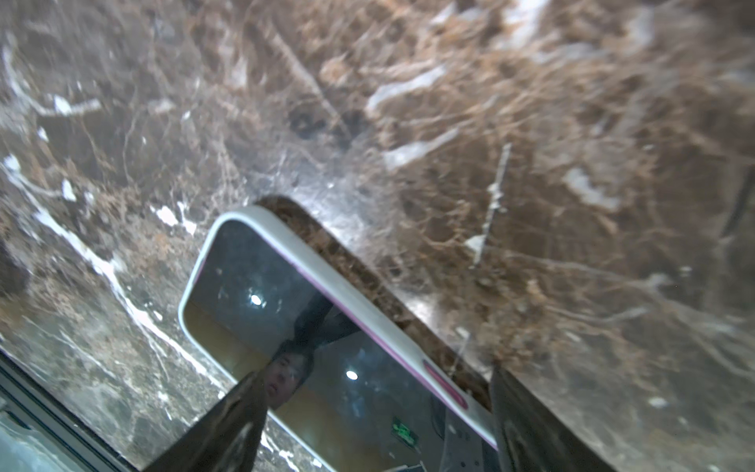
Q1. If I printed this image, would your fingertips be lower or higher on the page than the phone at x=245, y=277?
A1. lower

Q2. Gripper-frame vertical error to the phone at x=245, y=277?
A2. 25 mm up

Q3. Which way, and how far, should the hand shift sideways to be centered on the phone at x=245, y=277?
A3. 52 mm to the left

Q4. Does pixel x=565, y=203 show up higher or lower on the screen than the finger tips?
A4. higher

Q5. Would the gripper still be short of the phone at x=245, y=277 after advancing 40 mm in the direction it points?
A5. nope

